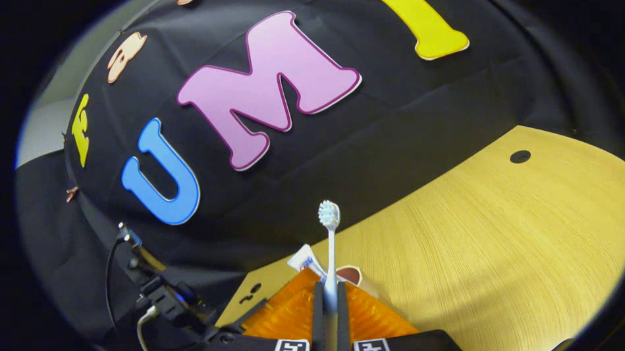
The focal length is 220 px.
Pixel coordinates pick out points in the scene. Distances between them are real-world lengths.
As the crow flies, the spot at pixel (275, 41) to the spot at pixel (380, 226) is 21 in.
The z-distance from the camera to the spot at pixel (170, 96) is 17 in.
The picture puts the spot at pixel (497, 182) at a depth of 12 in.
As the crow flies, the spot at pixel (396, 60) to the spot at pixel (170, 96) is 22 in.
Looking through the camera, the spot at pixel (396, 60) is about 14 in away.
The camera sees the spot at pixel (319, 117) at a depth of 17 in.
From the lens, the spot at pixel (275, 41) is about 15 in away.
